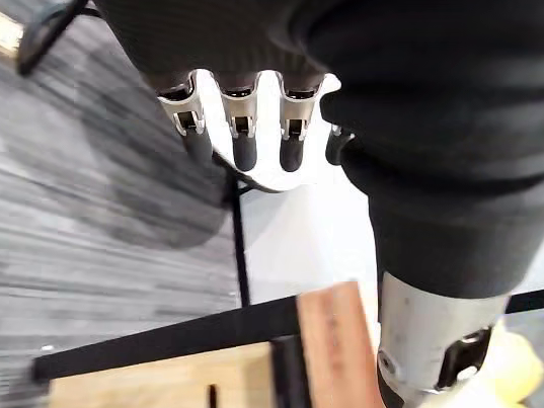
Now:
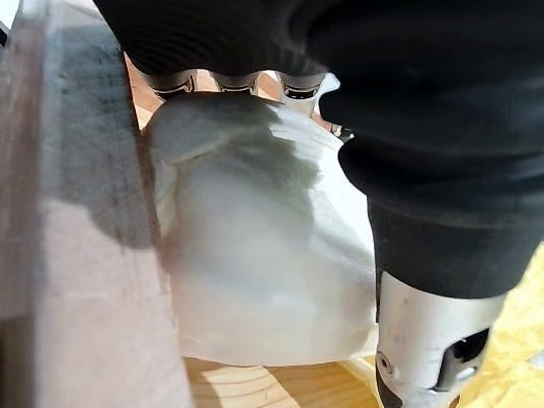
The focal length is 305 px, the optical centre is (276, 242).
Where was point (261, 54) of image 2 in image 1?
on the gripper
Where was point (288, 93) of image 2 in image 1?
on the gripper
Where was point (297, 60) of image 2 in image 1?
on the gripper
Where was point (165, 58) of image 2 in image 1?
on the gripper
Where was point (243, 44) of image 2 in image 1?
on the gripper
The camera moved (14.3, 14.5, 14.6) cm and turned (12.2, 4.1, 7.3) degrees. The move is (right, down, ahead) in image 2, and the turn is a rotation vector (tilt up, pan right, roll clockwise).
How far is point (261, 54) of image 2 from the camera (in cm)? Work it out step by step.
Match in image 1: it moves with the camera, so can't triangulate
Depth by eye ≈ 7.9 cm
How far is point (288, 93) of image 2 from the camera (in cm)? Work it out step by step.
Match in image 1: it moves with the camera, so can't triangulate
Depth by eye ≈ 13.1 cm
